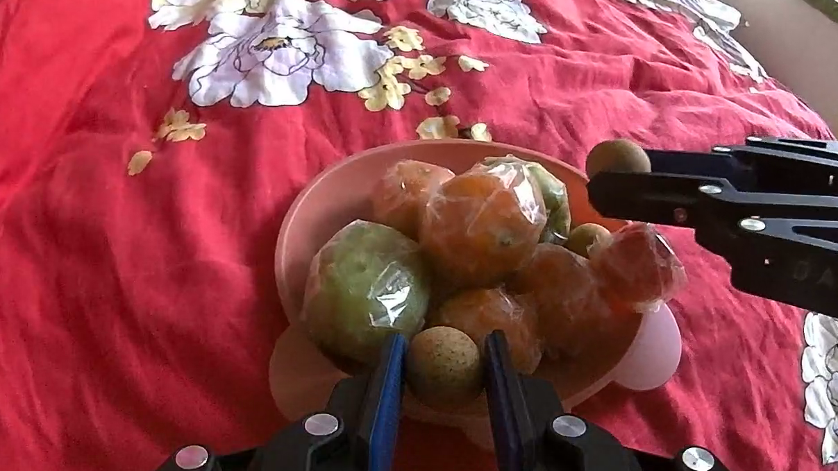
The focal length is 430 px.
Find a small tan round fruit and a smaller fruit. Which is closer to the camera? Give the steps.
Small tan round fruit: pixel (444, 358), depth ≈ 11.1 cm
Smaller fruit: pixel (587, 236), depth ≈ 17.9 cm
Compare the depths: 11.1 < 17.9
Answer: small tan round fruit
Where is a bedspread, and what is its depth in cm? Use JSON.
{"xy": [116, 114], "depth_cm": 20.4}
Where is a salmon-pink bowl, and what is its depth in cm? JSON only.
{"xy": [637, 358], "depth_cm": 14.9}
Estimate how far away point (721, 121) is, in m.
0.26
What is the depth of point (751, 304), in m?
0.18
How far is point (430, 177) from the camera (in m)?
0.17
